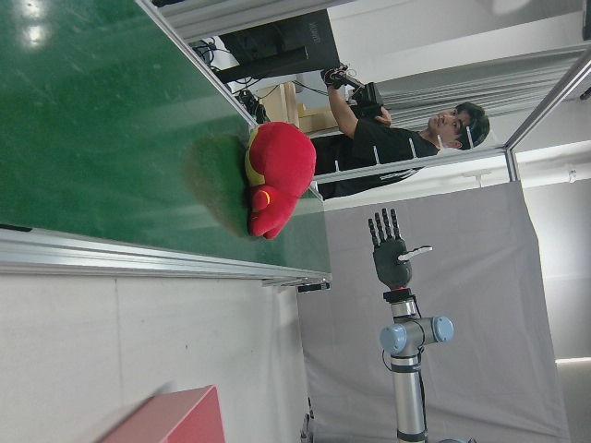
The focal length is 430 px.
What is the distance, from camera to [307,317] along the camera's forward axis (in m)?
1.737

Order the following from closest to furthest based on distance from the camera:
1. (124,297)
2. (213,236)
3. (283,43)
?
(213,236) → (124,297) → (283,43)

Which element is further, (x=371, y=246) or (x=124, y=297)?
(x=371, y=246)

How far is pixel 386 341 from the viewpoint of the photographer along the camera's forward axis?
3.878 feet

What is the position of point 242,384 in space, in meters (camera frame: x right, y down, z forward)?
(-0.136, 0.408, 1.064)

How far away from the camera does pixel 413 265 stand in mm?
1676

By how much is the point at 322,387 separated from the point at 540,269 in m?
0.937

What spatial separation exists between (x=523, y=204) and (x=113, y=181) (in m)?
1.610

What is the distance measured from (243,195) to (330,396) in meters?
1.272

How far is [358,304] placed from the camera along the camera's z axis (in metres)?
1.689

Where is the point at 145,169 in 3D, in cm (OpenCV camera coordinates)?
(-13.9, -4.8, 39.1)

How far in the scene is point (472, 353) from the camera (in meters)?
1.581

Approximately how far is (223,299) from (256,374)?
0.907 ft

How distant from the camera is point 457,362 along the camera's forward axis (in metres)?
1.591

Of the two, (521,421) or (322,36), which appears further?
(521,421)

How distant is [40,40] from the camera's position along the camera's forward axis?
28.3 cm

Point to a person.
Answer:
(389, 138)

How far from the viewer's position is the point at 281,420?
133.2 cm
